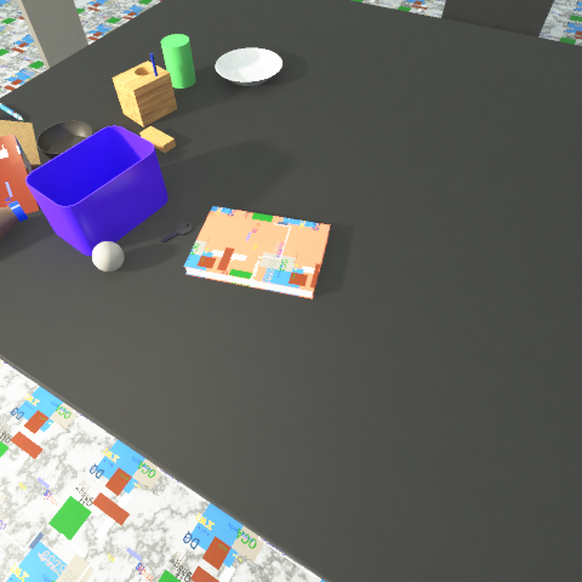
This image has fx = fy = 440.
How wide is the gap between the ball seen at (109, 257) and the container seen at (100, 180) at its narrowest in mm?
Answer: 14
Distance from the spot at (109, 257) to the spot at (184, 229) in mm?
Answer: 124
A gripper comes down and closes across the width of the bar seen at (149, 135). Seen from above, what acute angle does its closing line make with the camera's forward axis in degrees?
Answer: 38
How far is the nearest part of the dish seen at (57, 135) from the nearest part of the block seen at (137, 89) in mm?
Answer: 87
